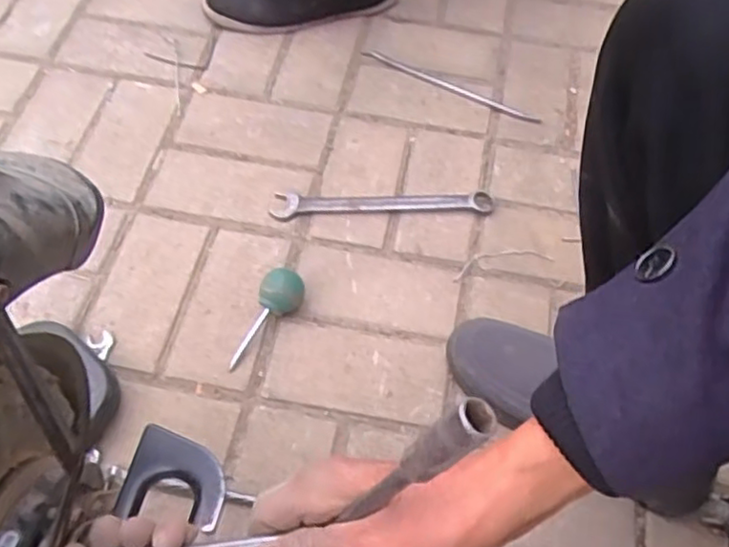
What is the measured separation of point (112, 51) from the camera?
0.950 m

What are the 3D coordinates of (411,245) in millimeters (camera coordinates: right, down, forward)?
(56, -33, 793)

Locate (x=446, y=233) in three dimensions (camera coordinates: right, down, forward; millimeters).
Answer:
(99, -47, 800)

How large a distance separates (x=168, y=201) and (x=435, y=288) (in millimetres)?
339

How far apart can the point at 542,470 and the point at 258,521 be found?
0.148m

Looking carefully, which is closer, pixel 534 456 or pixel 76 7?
pixel 534 456

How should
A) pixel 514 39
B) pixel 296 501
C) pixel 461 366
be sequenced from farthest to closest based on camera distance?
pixel 514 39 → pixel 461 366 → pixel 296 501

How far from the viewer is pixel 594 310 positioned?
1.055ft

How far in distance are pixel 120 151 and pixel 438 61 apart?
441 mm

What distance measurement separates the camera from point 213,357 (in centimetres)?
72.1

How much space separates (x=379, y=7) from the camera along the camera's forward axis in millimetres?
976

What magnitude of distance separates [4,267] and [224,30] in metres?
0.728

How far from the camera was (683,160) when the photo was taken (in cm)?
32.9

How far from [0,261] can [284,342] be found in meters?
0.430

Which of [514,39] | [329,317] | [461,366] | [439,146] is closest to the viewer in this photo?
[461,366]

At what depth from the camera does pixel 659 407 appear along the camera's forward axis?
283 mm

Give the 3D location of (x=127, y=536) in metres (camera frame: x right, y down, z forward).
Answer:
(-0.119, 0.132, 0.346)

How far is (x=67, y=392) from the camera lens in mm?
481

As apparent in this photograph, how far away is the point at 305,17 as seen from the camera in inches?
37.83

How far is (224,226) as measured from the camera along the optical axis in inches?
31.68

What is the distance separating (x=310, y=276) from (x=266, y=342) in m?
0.094

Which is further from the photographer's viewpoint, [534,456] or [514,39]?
[514,39]

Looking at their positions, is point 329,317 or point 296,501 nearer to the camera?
point 296,501
